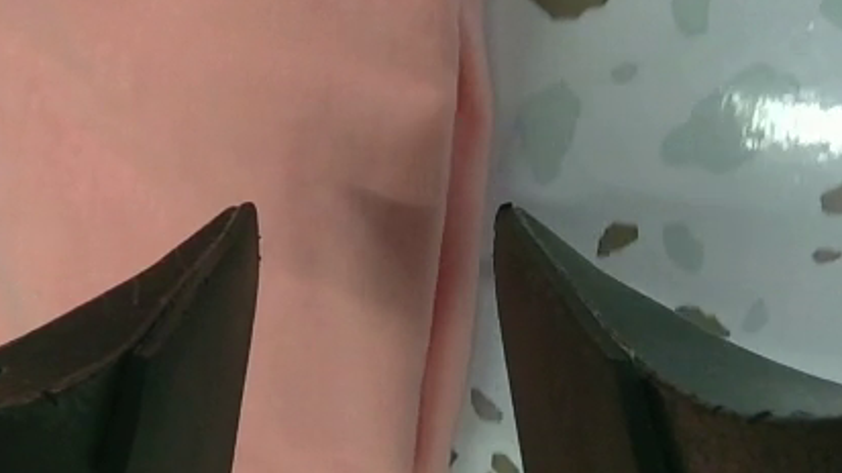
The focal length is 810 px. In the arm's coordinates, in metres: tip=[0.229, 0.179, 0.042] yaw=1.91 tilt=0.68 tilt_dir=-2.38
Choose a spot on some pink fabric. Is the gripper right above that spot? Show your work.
Pink fabric: at (23, 35)
Going straight down, the gripper lands at: (392, 207)
Offset right in the image: about -0.085 m
Offset up in the image: about 0.031 m
Image right, in the arm's axes = (cos(yaw), sin(yaw)) = (cos(1.91), sin(1.91)) = (-0.333, 0.943)
Image up, in the arm's axes = (-sin(yaw), cos(yaw)) = (-0.943, -0.333)
Move = offset right * image right + offset up * image up = -0.085 * (-0.333, 0.943) + 0.031 * (-0.943, -0.333) = (-0.001, -0.090) m
Target = tip + move = (0.229, 0.179) + (-0.001, -0.090) = (0.228, 0.089) m
Length of the move = sqrt((-0.001)^2 + (-0.090)^2) = 0.090 m
Lined up (within 0.02 m)? 0.090 >= 0.02, so no
